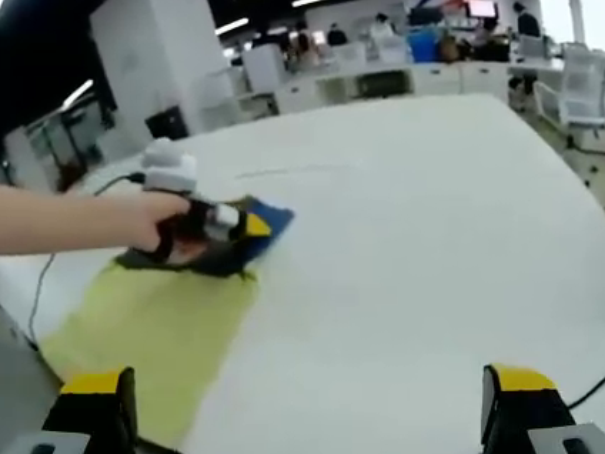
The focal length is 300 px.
Tell me the distance between the camera and point [291, 76]. Round it. Tell me briefly.
The depth of point [291, 76] is 112 inches.
Of point [425, 279] and point [391, 413], which has the smaller depth? Use a full sentence.
In the depth comparison of point [425, 279] and point [391, 413], the closer one is point [391, 413].
Is distance camera to point [521, 102] smaller than 50 inches? (Y/N)
N.
hey which is further back, point [561, 304] or point [62, 130]
Tell me briefly.
For point [561, 304] versus point [62, 130], the deeper object is point [62, 130].
depth from camera for point [186, 296]
Round it. Tell me briefly.
Point [186, 296] sits 15 inches from the camera.
